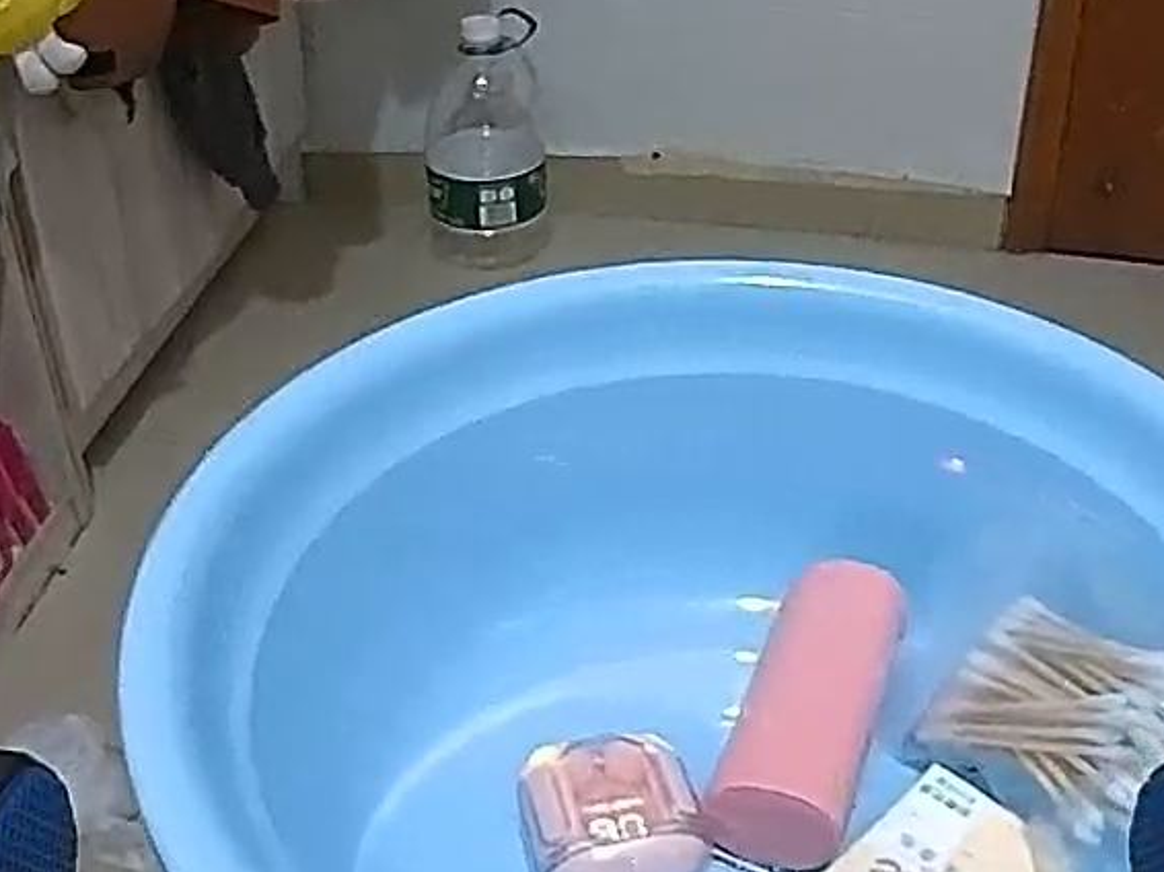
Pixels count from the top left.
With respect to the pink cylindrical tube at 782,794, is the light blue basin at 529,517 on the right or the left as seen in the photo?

Left

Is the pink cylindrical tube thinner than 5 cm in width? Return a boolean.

True

